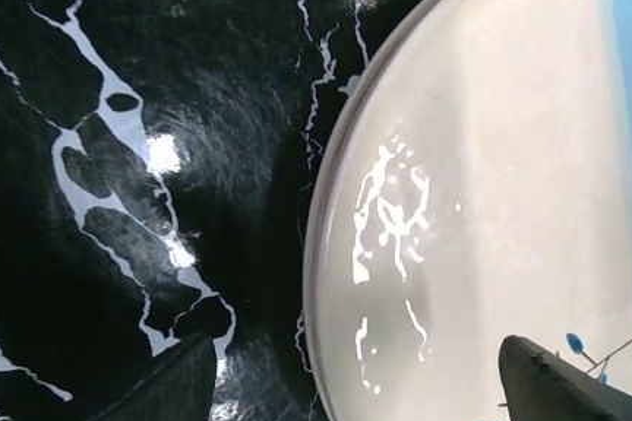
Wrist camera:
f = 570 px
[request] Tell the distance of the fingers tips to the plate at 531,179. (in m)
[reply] 0.089 metres
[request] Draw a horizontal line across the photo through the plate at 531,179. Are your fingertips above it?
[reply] no
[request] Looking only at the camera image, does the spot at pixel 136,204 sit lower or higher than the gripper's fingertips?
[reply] higher
